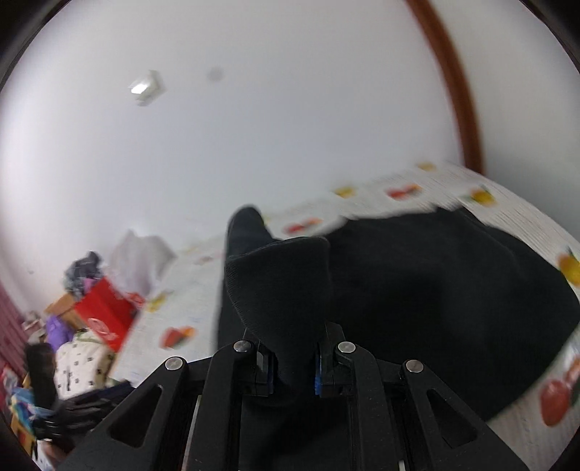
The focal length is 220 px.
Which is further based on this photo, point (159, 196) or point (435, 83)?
point (159, 196)

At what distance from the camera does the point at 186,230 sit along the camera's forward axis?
25.12 inches

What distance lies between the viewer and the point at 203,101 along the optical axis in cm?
45.1

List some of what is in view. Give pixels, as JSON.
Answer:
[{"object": "red paper bag", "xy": [105, 315]}, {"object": "black garment", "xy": [417, 290]}]

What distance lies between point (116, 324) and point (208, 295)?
505 mm

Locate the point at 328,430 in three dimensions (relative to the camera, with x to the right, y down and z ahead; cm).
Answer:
(2.9, 15.7, 14.0)

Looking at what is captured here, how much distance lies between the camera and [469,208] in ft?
1.041

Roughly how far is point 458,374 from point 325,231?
13.52 inches

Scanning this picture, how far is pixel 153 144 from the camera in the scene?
49.8 centimetres

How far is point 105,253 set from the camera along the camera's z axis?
2.245ft

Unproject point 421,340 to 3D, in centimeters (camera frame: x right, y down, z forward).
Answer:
(12.2, 9.2, 17.7)

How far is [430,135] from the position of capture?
481 millimetres

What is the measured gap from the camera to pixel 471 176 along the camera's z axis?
1.293 ft

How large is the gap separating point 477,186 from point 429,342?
39.5 cm

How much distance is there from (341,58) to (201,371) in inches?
24.34

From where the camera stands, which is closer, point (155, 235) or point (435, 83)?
point (435, 83)

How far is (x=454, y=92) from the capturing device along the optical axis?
375mm

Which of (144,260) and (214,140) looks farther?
(144,260)
